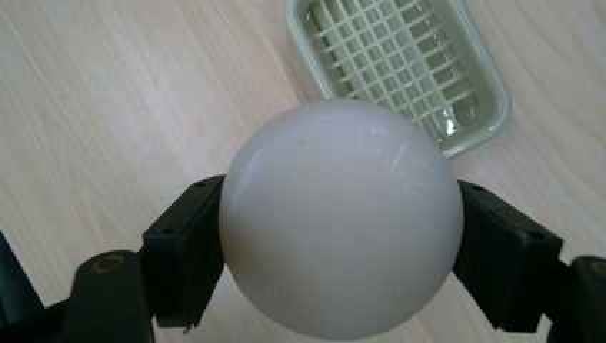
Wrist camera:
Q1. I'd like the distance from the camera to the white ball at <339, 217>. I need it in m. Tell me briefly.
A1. Roughly 0.074 meters.

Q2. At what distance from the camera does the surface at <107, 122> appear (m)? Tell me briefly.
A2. Roughly 0.205 meters from the viewpoint.

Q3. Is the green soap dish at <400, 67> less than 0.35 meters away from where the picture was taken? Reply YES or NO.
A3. YES.

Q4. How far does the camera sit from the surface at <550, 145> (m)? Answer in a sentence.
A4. I'd estimate 0.185 meters.

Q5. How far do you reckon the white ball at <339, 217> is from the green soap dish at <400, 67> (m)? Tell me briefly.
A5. Looks like 0.137 meters.

